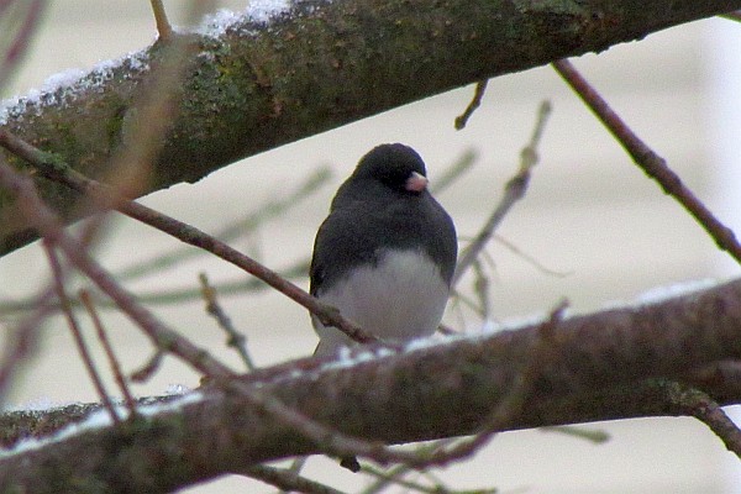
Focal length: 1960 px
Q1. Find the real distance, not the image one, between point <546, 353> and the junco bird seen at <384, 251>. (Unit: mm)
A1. 431

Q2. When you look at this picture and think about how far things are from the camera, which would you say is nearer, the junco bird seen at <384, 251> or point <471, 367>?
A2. point <471, 367>

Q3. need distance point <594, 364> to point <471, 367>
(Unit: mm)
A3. 32

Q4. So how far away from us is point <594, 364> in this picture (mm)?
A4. 501

